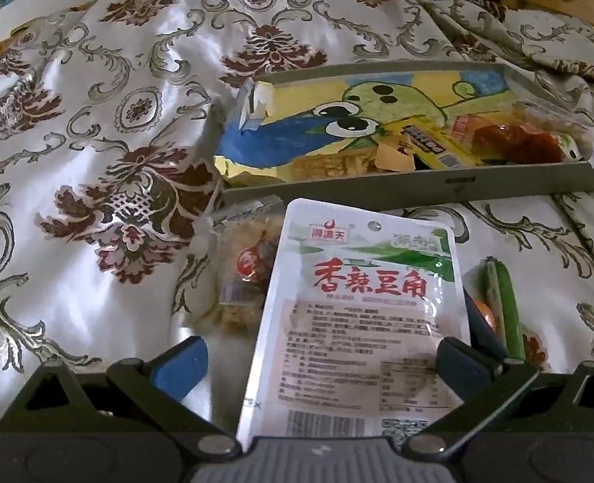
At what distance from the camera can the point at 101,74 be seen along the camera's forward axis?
0.406 m

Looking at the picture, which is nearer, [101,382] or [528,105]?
[101,382]

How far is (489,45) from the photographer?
1.575ft

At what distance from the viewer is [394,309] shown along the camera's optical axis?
0.524 feet

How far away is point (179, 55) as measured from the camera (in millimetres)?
429

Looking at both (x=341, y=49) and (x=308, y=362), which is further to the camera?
(x=341, y=49)

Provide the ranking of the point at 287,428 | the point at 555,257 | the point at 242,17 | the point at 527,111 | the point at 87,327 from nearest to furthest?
1. the point at 287,428
2. the point at 87,327
3. the point at 555,257
4. the point at 527,111
5. the point at 242,17

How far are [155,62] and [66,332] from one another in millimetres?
392

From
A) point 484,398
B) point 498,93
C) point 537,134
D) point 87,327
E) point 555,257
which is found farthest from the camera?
point 498,93

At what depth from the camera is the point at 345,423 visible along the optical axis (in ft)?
0.414

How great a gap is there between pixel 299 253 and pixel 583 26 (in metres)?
0.653

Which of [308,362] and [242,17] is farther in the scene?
[242,17]

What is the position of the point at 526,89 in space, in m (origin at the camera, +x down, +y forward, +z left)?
(-0.197, 0.356, -0.285)

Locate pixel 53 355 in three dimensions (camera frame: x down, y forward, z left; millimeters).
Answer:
(57, 149, 128)

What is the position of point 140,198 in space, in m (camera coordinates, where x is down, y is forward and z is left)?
(-0.033, 0.255, 0.120)

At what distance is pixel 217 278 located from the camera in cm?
18.6

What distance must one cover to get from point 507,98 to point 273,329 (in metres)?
0.418

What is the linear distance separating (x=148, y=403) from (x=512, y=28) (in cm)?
68.0

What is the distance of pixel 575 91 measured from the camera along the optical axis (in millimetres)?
340

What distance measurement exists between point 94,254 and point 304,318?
0.480 ft

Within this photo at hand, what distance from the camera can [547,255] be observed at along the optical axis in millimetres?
212

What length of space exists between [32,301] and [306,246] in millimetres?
163

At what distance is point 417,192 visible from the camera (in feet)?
0.789
